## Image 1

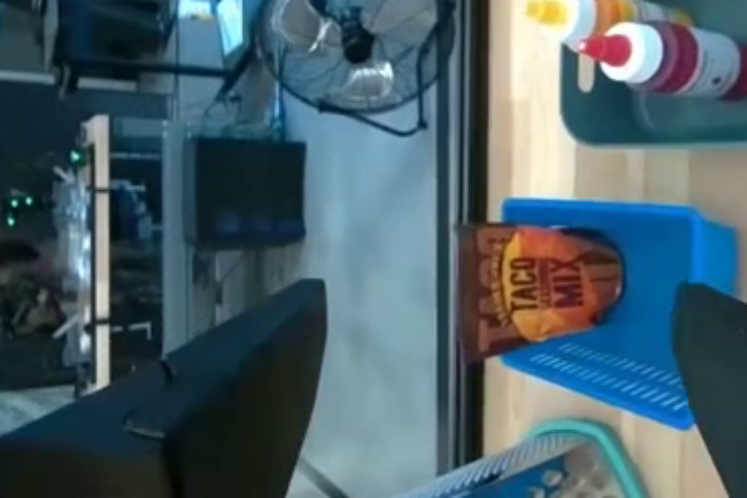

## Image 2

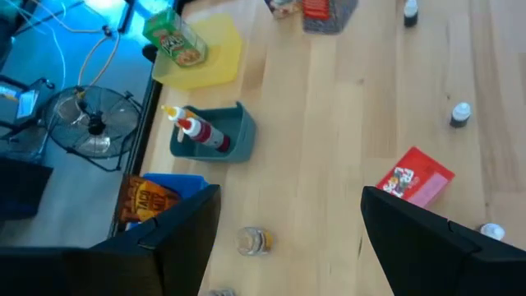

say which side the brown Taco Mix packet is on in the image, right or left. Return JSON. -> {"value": "left"}
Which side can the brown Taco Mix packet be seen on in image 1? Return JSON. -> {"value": "right"}
